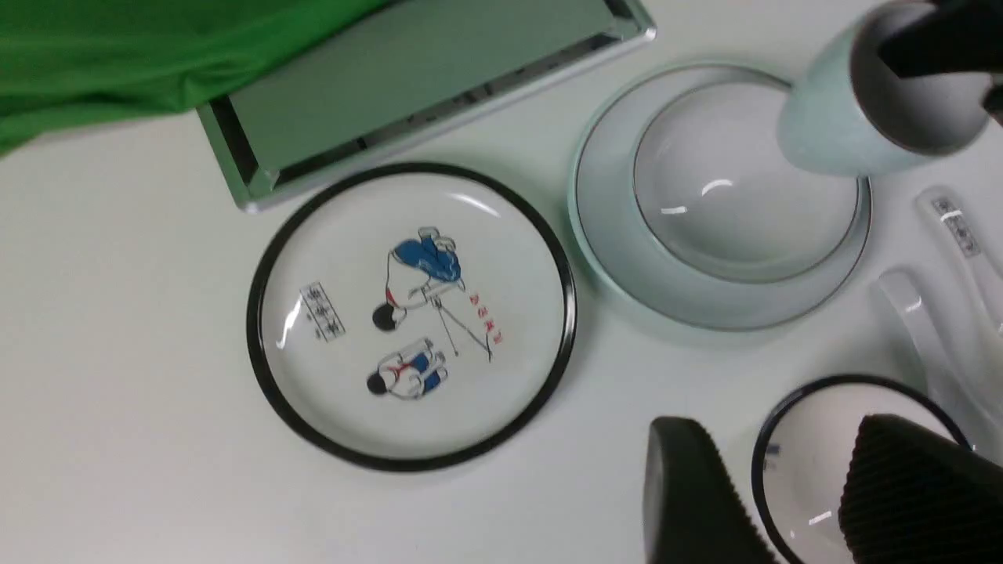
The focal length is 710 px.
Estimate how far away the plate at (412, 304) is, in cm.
40.5
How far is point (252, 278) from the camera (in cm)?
43.4
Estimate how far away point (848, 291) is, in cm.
43.0
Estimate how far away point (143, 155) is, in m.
0.46
